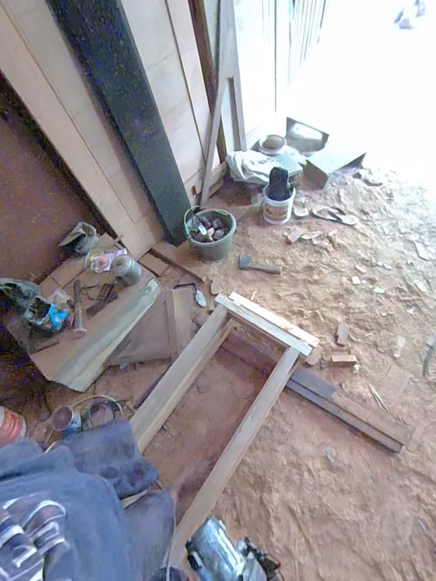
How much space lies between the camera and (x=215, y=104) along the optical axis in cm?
188.4

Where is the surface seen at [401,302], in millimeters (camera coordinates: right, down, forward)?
(1021, 67, 1569)

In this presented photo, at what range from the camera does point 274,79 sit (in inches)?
85.30

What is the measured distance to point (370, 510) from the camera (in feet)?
3.63

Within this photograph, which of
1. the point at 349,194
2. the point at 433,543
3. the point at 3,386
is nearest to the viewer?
the point at 433,543

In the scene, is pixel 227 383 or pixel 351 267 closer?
pixel 227 383

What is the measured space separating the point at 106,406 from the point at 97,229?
927 millimetres

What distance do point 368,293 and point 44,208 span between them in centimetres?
173.0

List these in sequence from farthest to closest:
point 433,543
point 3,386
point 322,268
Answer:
point 322,268 → point 3,386 → point 433,543

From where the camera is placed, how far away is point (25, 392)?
1.30 meters

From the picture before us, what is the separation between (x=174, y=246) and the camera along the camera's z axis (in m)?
1.83

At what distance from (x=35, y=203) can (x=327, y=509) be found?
1790 millimetres

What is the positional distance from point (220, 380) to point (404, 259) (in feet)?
4.36

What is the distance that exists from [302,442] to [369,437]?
291mm

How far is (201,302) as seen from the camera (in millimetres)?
1644

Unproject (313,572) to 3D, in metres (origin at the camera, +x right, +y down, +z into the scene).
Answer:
(0.351, 1.033, 1.033)

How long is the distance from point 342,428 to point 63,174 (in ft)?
5.42

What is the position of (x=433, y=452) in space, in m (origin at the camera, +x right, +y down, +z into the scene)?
(0.914, 0.688, 1.197)

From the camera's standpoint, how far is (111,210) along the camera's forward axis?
1593 millimetres

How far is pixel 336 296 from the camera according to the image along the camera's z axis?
1.60m

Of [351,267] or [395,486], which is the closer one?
[395,486]

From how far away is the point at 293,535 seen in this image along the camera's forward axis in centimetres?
106.6

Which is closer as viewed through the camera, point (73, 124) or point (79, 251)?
point (73, 124)
